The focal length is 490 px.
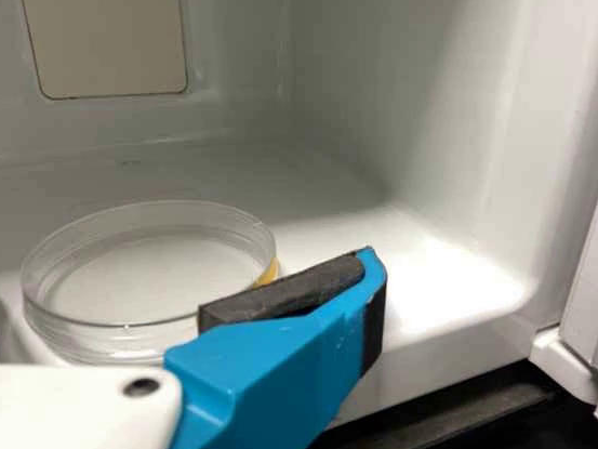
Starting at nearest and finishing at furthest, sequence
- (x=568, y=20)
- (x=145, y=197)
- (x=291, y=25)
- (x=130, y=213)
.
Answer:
(x=568, y=20) → (x=130, y=213) → (x=145, y=197) → (x=291, y=25)

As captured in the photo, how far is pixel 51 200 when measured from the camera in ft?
0.970

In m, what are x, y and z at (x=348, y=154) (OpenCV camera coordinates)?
(0.034, -0.049, 0.336)

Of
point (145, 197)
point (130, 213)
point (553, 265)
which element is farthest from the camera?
point (145, 197)

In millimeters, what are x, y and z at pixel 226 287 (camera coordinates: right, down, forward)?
(-31, 26, 206)

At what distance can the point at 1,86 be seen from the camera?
326mm

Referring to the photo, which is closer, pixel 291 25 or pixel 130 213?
pixel 130 213

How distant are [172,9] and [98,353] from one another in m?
0.268

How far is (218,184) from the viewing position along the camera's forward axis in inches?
12.52

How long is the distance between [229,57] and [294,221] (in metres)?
0.172

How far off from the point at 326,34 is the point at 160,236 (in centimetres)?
18.9

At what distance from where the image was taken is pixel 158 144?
0.382 metres

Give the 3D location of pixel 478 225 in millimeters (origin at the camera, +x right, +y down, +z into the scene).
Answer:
(83, 0, 226)

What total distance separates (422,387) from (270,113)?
271 mm

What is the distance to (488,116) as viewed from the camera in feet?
0.679

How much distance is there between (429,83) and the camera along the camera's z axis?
0.242m

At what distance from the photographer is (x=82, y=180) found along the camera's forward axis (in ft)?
1.060

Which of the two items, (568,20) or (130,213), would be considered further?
(130,213)

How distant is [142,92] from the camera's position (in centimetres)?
36.3

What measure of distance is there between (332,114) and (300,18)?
0.269 ft

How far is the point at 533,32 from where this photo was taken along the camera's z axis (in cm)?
17.8

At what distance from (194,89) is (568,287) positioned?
291 millimetres

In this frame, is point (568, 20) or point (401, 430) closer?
point (568, 20)
